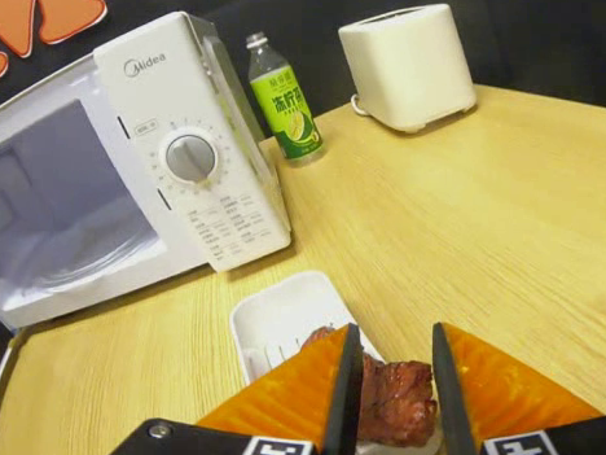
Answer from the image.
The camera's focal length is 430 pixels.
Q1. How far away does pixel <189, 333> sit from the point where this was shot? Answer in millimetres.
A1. The range from the camera to pixel <189, 333> is 337 mm.

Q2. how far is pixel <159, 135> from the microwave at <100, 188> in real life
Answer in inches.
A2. The distance from the microwave at <100, 188> to pixel <159, 135> is 14.0 in.

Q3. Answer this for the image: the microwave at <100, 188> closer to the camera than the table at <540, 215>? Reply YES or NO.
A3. NO

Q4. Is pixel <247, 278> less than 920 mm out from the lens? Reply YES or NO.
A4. YES

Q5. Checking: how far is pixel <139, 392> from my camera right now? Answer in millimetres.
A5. The depth of pixel <139, 392> is 290 mm.

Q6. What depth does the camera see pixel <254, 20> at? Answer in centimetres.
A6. Pixel <254, 20> appears at a camera distance of 68.5 cm.

